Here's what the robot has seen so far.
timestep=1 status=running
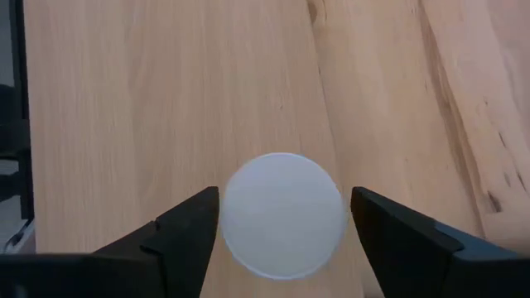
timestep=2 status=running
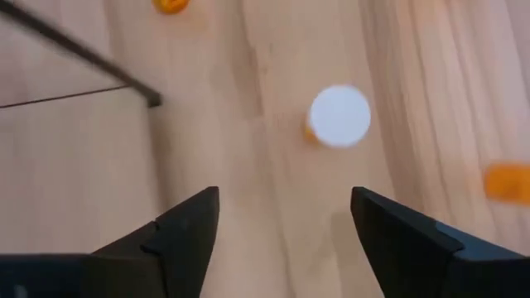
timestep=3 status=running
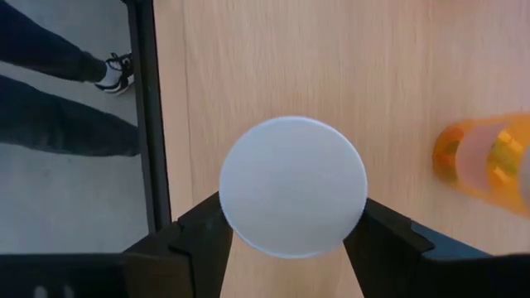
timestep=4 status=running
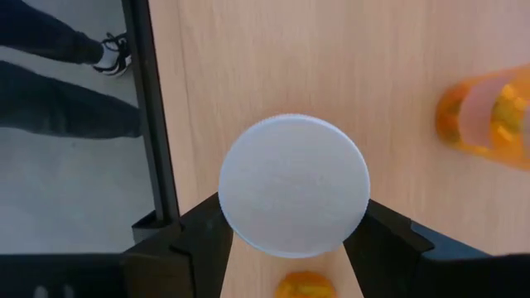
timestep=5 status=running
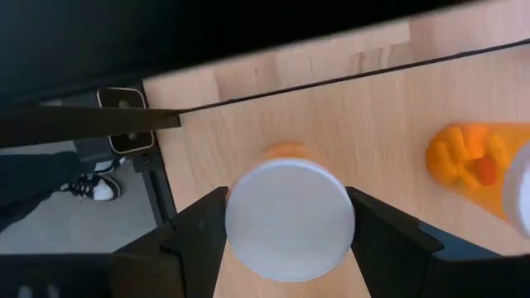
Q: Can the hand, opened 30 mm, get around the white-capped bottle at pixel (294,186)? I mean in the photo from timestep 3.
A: no
